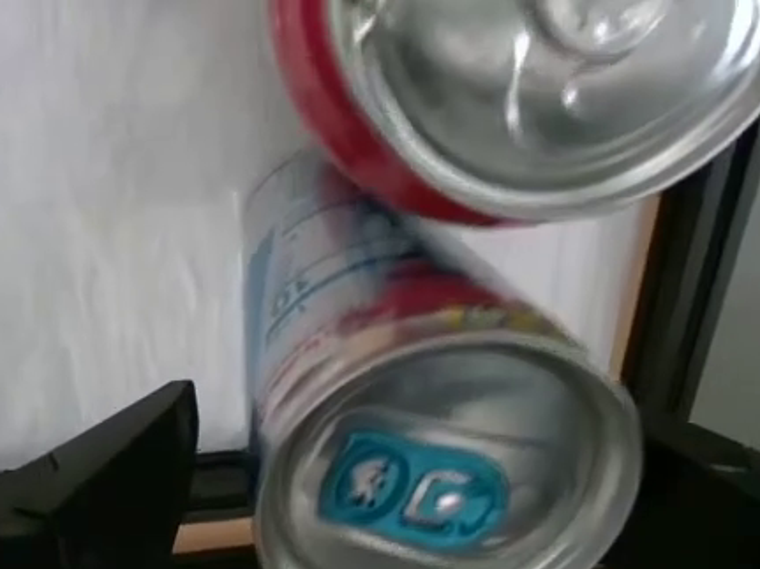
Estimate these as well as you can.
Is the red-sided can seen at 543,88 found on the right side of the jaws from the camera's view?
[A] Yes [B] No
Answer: A
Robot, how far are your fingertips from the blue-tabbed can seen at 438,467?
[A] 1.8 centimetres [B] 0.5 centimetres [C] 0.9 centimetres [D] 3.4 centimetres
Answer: D
